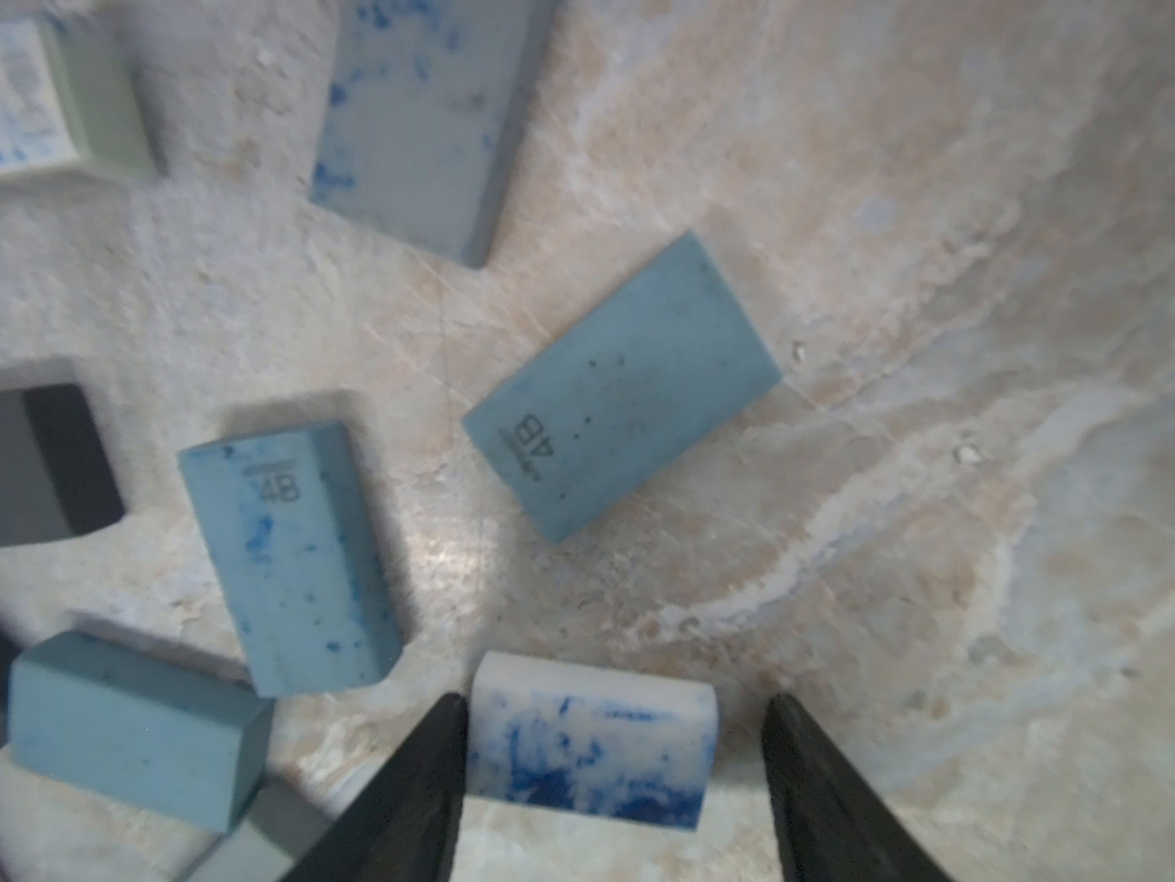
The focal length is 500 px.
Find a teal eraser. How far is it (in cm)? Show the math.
Pixel: (277, 488)
Edges: (259, 434), (328, 691)
Apparent size = √((328 - 259)² + (691 - 434)²) = 266 px
Real size ≈ 4.4 cm
Depth = focal length × real size / apparent size = 500 × 4.4 / 266 = 8.3 cm
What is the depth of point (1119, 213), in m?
0.075
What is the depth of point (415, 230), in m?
0.072
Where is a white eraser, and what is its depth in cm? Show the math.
Pixel: (585, 739)
Edges: (470, 722), (713, 759)
Apparent size = √((713 - 470)² + (759 - 722)²) = 246 px
Real size ≈ 4.4 cm
Depth = focal length × real size / apparent size = 500 × 4.4 / 246 = 8.9 cm
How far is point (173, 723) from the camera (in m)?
0.093
